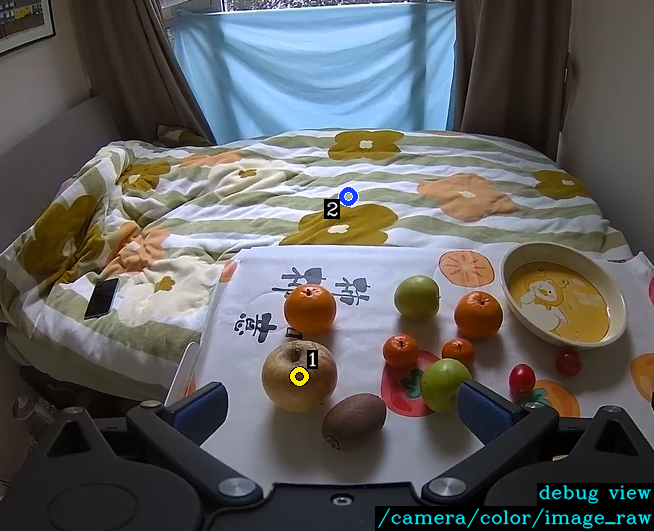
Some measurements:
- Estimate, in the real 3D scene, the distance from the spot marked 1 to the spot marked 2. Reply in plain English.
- Straight line: 29.9 inches.
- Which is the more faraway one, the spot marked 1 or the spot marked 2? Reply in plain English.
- That would be the spot marked 2.
